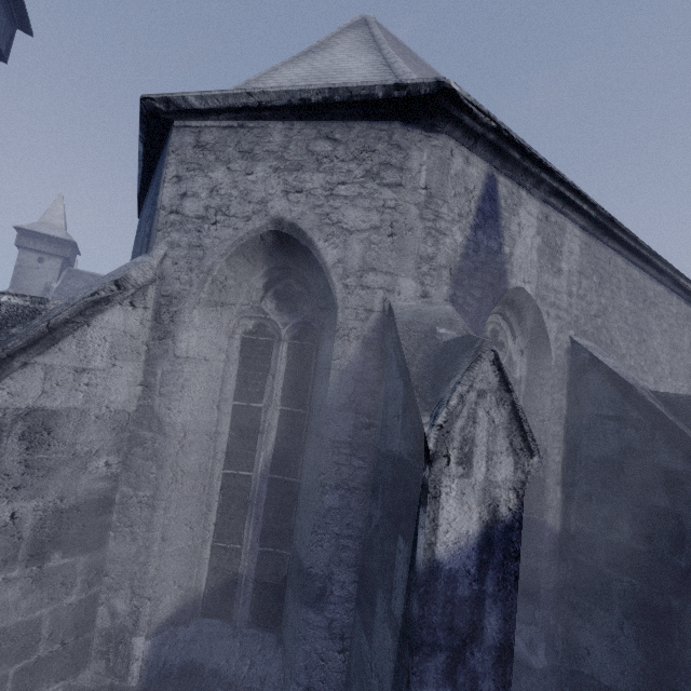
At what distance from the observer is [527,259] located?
3822 millimetres

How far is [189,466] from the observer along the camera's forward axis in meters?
3.10

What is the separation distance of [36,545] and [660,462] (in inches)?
217

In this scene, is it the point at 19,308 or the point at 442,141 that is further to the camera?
the point at 442,141

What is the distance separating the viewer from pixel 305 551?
2.79 metres

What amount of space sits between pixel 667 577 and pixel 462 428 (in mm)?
3346

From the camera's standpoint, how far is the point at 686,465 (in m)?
3.26

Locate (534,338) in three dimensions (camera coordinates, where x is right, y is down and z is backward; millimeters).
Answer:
(2204, -82, -4020)

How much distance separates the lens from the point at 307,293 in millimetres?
3529

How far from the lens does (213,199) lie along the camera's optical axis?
3.24 metres

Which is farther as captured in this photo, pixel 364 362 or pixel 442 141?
pixel 442 141

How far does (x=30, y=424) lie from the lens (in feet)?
8.38

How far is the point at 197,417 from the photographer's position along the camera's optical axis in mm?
3154

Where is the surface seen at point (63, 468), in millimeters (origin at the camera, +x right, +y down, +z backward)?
(-2228, 967, -2727)

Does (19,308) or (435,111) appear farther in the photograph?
(435,111)

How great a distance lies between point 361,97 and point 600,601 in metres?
5.47

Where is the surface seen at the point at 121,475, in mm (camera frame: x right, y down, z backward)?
(-1983, 1152, -3059)

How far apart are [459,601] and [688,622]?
3148 millimetres

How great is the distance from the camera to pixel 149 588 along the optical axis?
9.46 ft

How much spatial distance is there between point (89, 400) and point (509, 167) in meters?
4.51

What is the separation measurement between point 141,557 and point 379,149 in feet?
13.5
